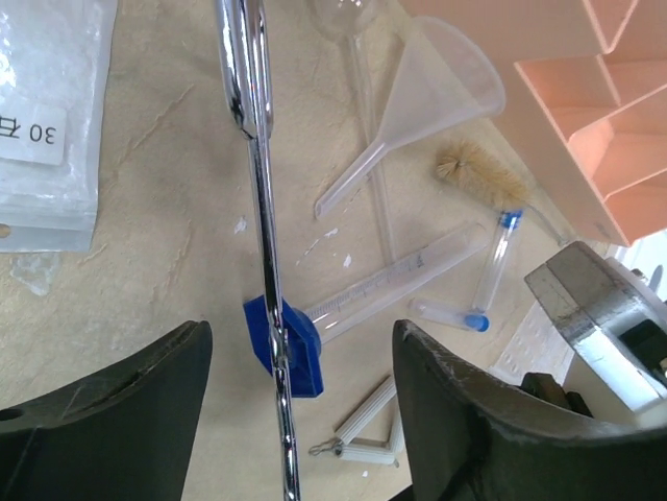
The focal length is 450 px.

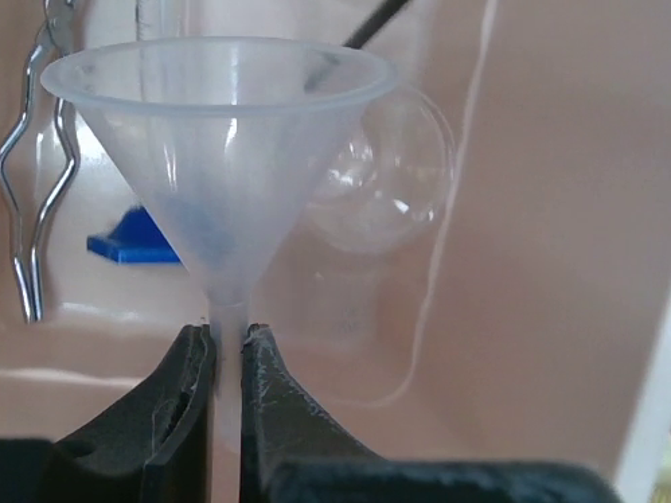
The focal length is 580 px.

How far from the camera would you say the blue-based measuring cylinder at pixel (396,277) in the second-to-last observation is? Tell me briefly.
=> 28.5 cm.
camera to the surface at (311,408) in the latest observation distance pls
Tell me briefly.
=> About 9.0 cm from the camera.
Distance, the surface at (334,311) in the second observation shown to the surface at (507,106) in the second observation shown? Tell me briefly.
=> approx 12.0 cm
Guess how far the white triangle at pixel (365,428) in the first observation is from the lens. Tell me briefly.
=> I'd estimate 30.3 cm.
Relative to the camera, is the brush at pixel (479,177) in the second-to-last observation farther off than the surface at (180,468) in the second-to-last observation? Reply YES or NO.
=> YES
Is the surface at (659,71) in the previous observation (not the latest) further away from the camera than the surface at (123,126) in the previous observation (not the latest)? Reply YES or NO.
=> YES
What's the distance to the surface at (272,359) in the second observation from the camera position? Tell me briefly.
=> Around 11.3 cm.
